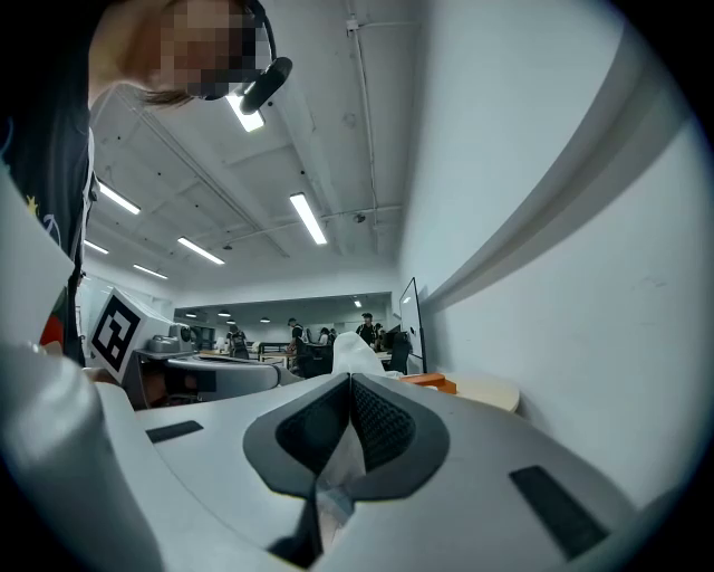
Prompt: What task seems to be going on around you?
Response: A person wearing a headset seems to be handling or setting up gripper equipment in a large workroom.

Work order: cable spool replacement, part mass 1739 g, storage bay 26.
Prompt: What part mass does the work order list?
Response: 1739 g

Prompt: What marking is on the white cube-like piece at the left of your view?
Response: A black and white square marker

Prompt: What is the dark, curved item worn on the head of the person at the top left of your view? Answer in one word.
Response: Headset

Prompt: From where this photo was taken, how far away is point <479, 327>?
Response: That's 1.06 metres.

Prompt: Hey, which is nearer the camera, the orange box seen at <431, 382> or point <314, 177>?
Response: Should be the orange box seen at <431, 382>.

